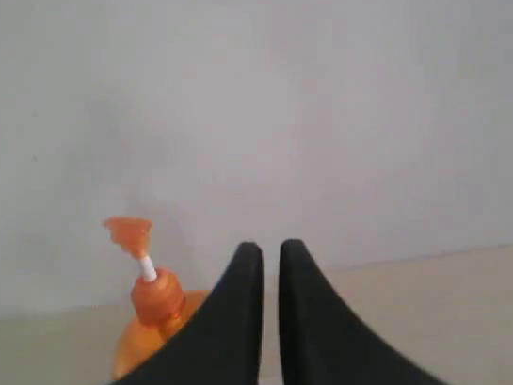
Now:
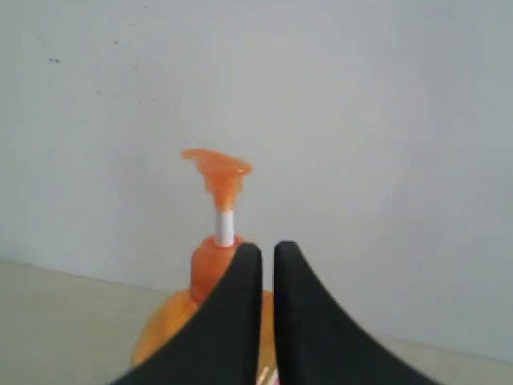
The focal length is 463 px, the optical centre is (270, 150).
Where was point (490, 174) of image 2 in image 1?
[364, 131]
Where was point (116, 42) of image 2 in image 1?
[25, 121]
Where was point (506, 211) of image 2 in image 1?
[386, 154]
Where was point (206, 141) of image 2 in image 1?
[135, 177]
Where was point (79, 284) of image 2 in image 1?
[74, 328]
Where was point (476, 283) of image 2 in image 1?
[384, 215]
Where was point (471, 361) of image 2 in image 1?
[401, 274]
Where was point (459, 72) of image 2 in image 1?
[313, 61]
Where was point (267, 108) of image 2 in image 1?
[175, 135]
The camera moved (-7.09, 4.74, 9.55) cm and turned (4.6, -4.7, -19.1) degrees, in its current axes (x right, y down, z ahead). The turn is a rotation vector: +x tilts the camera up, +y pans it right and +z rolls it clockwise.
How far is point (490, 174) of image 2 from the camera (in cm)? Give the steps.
In image 1: (364, 131)
Lens distortion: small
Without the rotation = (364, 131) rotated by (-4.6, 4.7, 19.1) degrees = (399, 206)
Parallax in x = 399 - 490 = -91 px
Pixels from centre = 399 - 270 = 129 px
Depth = (focal length * move right - pixels from centre * move ahead) / parallax = (463 * (-7.09) - 129 * 9.55) / (-91) = (-3282.67 - 1231.95) / (-91) = -4514.62 / (-91) = 49.6 cm
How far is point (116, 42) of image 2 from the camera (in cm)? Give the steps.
In image 1: (25, 121)
Lens distortion: small
Without the rotation = (25, 121) rotated by (-4.6, 4.7, 19.1) degrees = (88, 89)
Parallax in y = 89 - 42 = 47 px
Pixels from centre = 89 - 150 = -61 px
Depth = (focal length * move down - pixels from centre * move ahead) / parallax = (463 * 4.74 - (-61) * 9.55) / 47 = (2194.62 - (-582.55)) / 47 = 2777.17 / 47 = 59.1 cm
